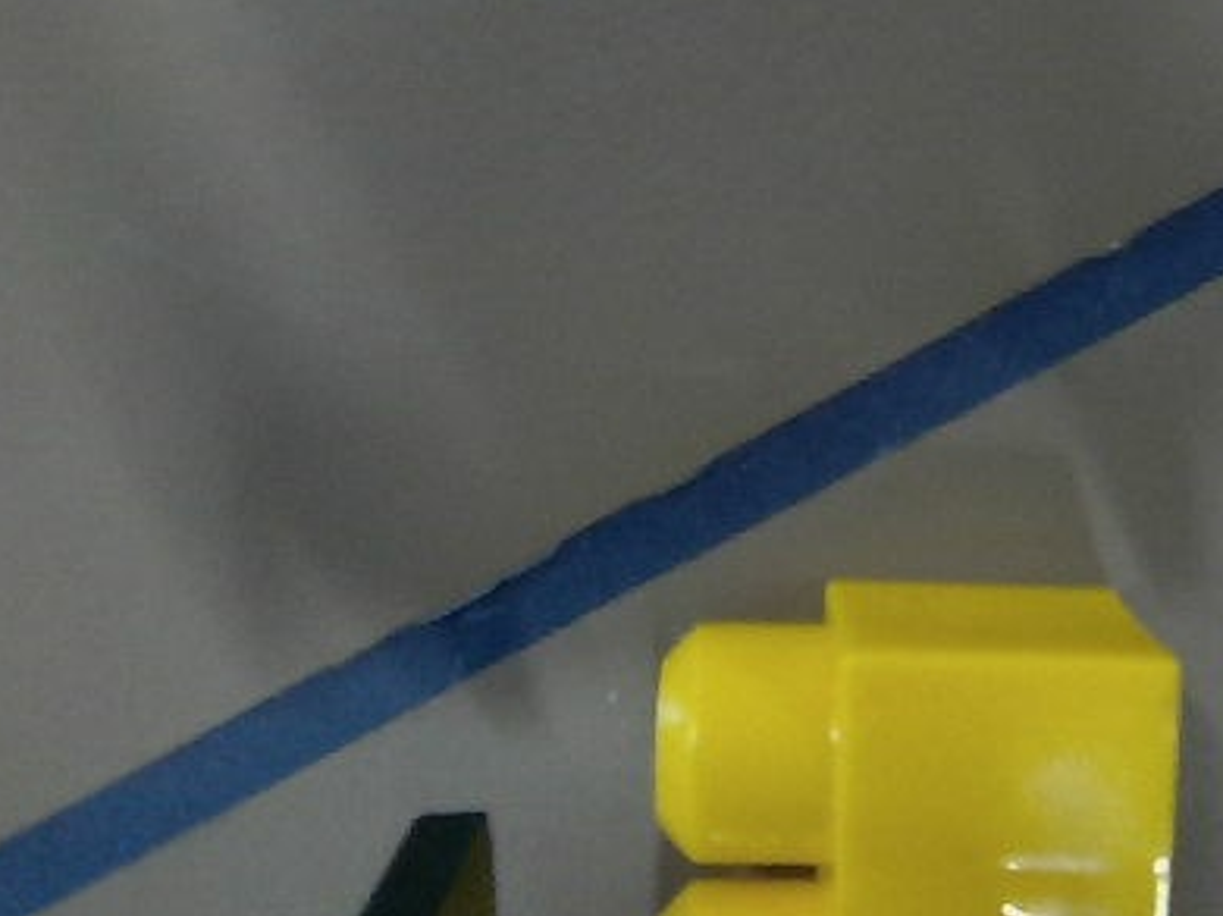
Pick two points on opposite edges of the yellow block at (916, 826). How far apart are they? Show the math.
Physical span ≈ 5.7 cm
Opposite edges: (662, 823), (1170, 830)
Apparent span = √((1170 − 662)² + (830 − 823)²) = 508 px
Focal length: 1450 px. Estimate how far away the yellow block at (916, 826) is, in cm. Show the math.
Depth = focal length × physical span / apparent span = 1450 × 5.7 / 508 = 16.3 cm
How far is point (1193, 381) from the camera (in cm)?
19.0
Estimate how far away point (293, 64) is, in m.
0.18
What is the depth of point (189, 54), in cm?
18.2
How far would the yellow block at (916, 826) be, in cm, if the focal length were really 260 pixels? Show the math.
Depth = focal length × physical span / apparent span = 260 × 5.7 / 508 = 2.9 cm
